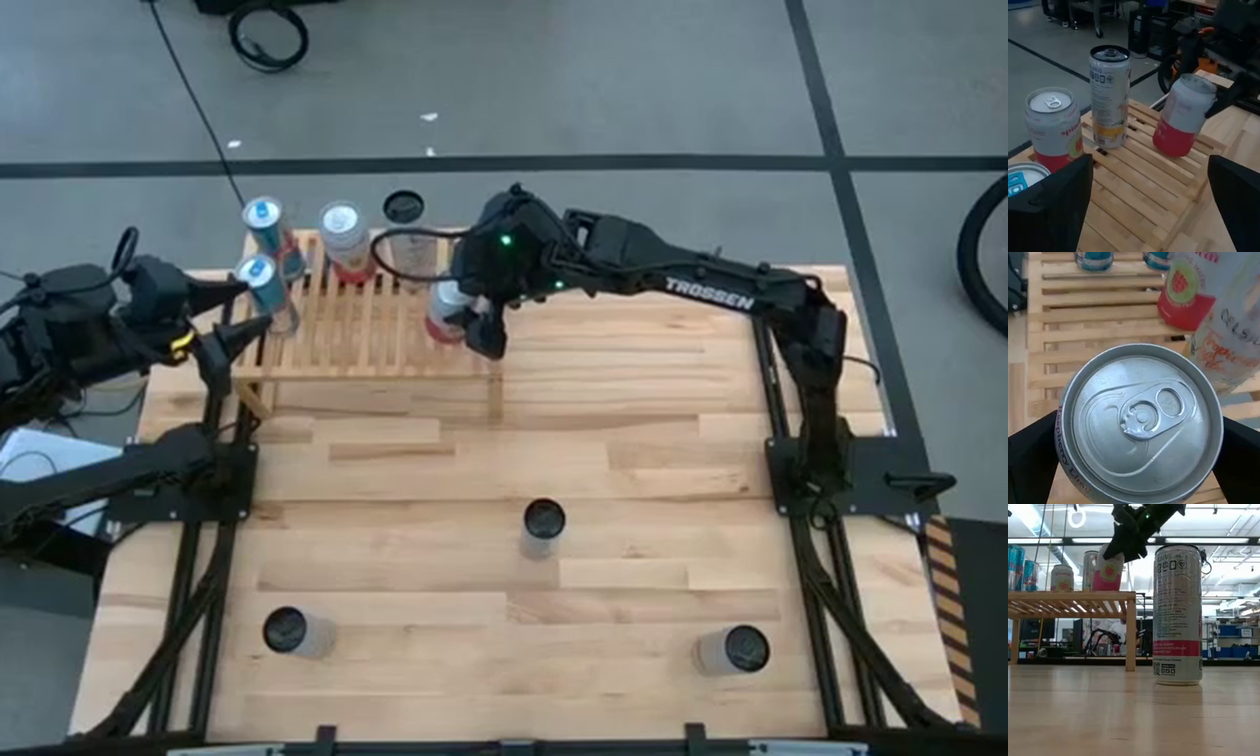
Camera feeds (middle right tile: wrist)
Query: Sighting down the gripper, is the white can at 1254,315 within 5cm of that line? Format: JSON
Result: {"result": false}
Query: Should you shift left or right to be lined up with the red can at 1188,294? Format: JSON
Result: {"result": "right"}
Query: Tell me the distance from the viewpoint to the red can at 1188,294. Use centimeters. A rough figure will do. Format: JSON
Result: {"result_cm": 22}
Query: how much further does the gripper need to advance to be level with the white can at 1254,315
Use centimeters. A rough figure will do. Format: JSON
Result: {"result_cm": 3}
